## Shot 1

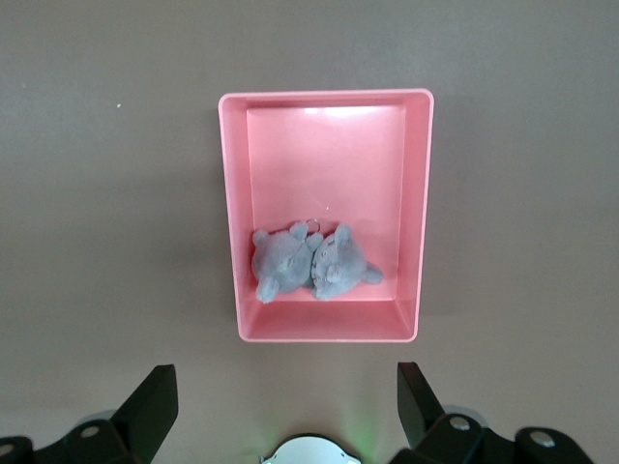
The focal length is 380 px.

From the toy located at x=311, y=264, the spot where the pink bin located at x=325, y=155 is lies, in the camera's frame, 0.019 m to the right, 0.155 m up and 0.005 m back.
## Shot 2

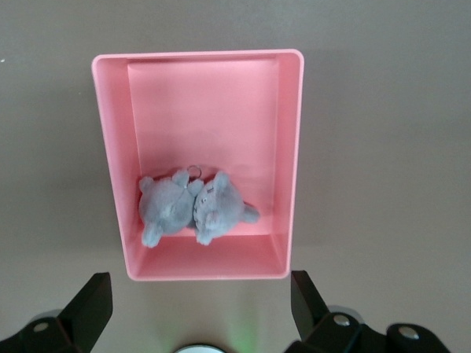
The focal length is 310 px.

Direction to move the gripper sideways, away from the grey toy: right.
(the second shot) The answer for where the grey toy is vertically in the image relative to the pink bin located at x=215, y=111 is down.
